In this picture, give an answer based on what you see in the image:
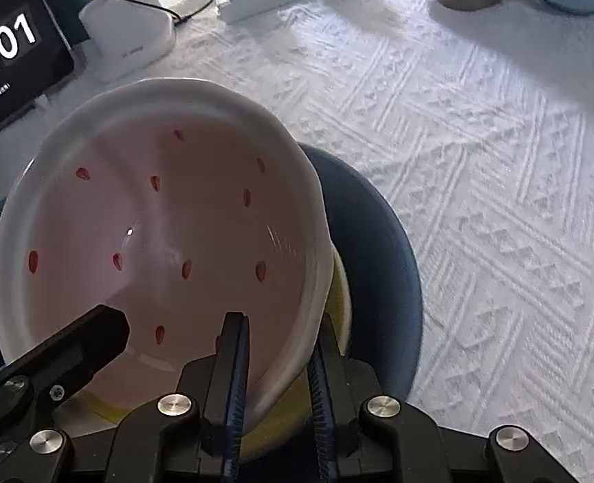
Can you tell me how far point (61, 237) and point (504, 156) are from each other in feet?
0.793

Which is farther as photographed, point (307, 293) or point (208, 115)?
point (208, 115)

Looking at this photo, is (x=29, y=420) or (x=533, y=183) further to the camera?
(x=533, y=183)

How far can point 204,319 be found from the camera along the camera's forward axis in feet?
0.531

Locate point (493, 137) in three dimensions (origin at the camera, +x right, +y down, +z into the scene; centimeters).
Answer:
(12.6, -6.4, 24.4)

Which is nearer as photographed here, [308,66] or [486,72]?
[486,72]

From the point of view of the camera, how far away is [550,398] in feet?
0.535

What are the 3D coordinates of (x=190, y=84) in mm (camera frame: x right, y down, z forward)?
(-35, -52, 132)

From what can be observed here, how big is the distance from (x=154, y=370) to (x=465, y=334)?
0.144 metres

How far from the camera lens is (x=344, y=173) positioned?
6.21 inches

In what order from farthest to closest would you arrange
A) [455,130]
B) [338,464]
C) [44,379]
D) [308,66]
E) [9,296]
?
[308,66] > [455,130] > [9,296] > [44,379] > [338,464]

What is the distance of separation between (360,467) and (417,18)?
362 mm

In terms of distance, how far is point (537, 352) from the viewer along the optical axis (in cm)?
17.6

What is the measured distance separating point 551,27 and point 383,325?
310mm

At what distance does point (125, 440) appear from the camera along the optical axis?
2.67 inches

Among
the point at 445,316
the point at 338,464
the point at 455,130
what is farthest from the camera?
the point at 455,130

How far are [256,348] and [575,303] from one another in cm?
16.0

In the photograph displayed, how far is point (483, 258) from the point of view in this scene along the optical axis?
0.686 feet

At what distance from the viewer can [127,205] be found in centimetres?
16.3

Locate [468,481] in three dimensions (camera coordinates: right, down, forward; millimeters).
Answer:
(33, 46, 67)

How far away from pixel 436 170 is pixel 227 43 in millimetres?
258

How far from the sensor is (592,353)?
0.165 metres

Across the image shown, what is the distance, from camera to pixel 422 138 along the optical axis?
26.0 cm
